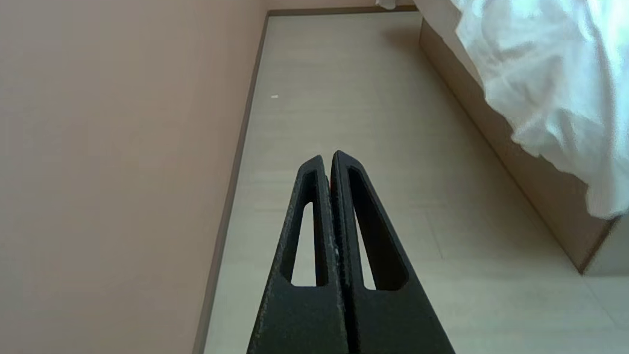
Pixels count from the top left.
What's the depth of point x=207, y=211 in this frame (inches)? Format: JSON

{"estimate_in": 36.2}

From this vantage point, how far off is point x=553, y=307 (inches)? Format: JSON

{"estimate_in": 35.2}

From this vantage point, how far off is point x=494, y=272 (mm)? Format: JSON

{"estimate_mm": 975}

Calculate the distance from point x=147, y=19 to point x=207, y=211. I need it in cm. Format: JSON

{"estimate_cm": 46.4}

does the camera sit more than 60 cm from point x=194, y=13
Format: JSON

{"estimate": true}

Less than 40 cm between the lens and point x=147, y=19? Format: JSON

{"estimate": false}

